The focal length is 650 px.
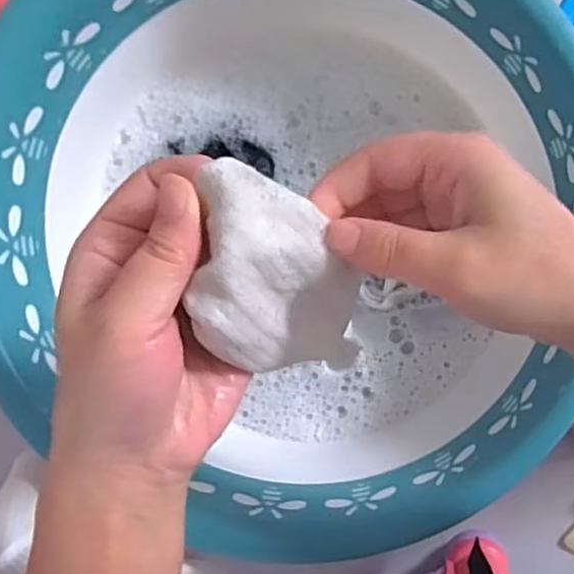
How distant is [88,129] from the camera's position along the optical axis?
0.47 meters

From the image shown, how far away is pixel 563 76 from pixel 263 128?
0.664ft

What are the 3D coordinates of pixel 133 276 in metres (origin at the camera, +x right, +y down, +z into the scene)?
(-0.049, -0.002, 0.240)

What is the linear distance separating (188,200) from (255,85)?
0.25 metres

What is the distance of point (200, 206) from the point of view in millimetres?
240

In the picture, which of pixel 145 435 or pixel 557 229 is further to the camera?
pixel 145 435

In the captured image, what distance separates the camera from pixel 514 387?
0.40 metres

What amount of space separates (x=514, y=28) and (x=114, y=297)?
0.27 m

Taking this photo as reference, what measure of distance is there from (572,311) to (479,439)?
0.20m

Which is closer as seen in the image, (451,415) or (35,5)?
(35,5)

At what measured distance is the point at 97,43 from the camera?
0.41m

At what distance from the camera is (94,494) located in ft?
0.83

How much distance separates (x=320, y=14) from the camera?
447mm

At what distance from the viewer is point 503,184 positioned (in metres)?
0.22

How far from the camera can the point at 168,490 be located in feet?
0.87

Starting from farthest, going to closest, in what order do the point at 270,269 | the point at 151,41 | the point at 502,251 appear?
the point at 151,41, the point at 270,269, the point at 502,251

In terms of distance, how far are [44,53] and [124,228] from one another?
0.604 feet

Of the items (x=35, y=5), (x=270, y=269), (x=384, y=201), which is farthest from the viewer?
(x=35, y=5)

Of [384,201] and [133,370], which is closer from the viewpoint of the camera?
[133,370]

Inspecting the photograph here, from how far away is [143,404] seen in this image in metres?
0.24

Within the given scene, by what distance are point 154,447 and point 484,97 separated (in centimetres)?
32.1

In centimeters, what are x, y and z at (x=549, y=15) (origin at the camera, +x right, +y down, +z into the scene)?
(14.4, -14.7, 34.3)

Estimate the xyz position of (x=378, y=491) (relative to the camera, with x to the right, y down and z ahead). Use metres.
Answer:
(0.060, 0.131, 0.404)
